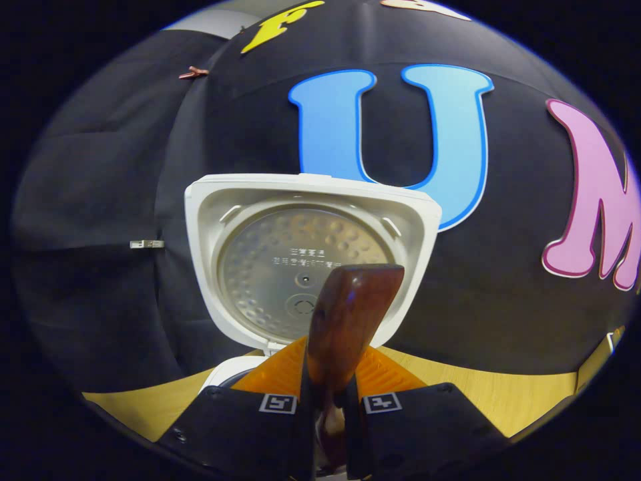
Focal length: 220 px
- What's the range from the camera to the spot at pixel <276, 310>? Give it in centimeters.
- about 20.6 cm
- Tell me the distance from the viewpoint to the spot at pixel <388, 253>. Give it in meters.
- about 0.184 m
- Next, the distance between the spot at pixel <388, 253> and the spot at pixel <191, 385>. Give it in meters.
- about 0.396 m
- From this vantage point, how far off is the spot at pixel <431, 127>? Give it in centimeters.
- about 21.0 cm
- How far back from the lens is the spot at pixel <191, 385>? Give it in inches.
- about 9.4 in
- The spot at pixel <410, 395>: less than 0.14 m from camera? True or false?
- true
